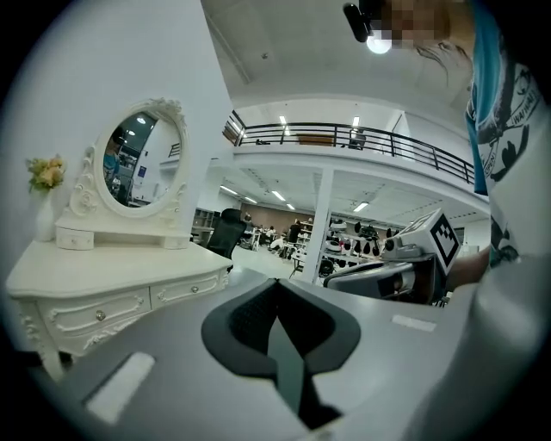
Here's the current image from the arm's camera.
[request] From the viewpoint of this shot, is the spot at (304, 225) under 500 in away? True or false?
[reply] true
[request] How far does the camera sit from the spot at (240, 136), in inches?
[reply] approximately 125.3 in
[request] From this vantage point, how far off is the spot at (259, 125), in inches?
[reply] approximately 125.9 in
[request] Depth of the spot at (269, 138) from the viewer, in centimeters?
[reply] approximately 307.9 cm
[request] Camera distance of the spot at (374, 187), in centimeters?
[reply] approximately 271.2 cm
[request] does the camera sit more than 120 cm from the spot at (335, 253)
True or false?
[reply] true
